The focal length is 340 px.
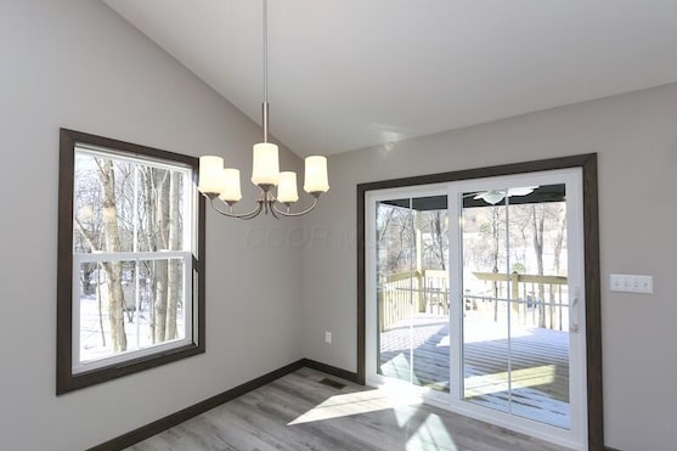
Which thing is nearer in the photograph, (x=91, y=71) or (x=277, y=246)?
(x=91, y=71)

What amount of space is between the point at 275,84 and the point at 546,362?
3.09 meters

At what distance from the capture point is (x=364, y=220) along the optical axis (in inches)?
140

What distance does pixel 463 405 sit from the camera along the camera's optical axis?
2.92 metres

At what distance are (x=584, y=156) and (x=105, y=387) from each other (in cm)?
370

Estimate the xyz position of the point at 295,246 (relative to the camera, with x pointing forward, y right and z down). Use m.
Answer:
(3.92, -0.51, 0.25)

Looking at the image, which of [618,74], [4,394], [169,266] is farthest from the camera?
[169,266]

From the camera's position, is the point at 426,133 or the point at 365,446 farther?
the point at 426,133

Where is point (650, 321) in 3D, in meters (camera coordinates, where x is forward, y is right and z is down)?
(2.23, 1.98, 0.61)

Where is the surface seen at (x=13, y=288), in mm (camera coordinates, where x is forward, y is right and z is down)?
(1870, -1909, 372)

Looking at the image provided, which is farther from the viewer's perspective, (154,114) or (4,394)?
(154,114)

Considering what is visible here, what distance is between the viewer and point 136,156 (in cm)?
251

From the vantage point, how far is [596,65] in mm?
2196

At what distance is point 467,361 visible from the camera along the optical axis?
9.71 feet

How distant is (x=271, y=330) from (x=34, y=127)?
2.60 meters

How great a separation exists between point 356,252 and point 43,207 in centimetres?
258

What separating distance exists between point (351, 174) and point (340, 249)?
2.69 ft

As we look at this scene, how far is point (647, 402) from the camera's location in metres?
2.21

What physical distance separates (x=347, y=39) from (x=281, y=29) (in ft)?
1.50

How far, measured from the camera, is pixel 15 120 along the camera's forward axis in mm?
1910

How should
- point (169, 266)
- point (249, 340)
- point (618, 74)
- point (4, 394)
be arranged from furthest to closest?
point (249, 340), point (169, 266), point (618, 74), point (4, 394)

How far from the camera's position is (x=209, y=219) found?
298 cm

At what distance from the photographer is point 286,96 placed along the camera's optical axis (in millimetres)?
2980
